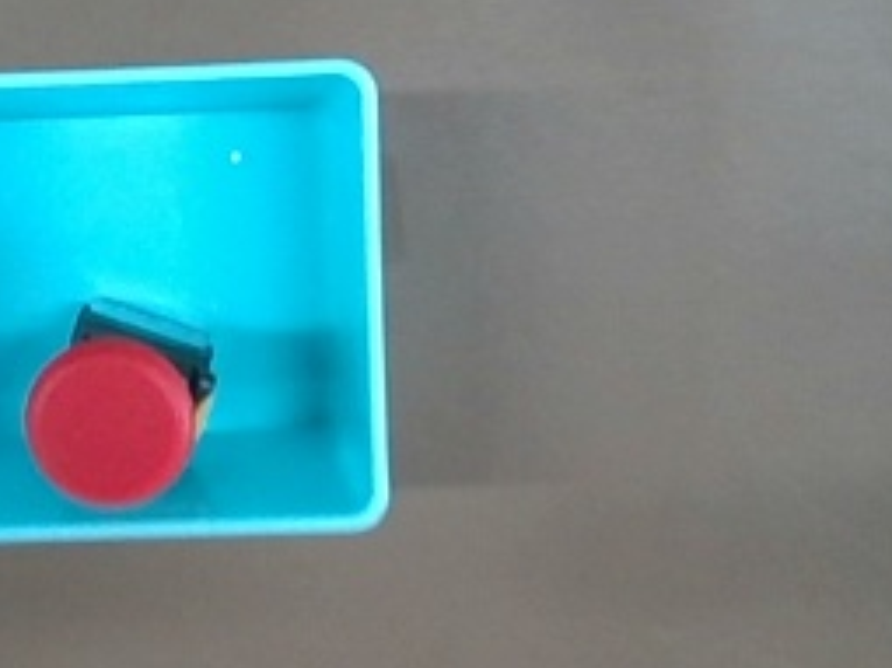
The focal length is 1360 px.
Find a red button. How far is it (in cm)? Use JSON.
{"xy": [110, 407], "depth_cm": 29.9}
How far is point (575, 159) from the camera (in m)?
0.372
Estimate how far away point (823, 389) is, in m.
0.380
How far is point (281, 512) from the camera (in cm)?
32.0
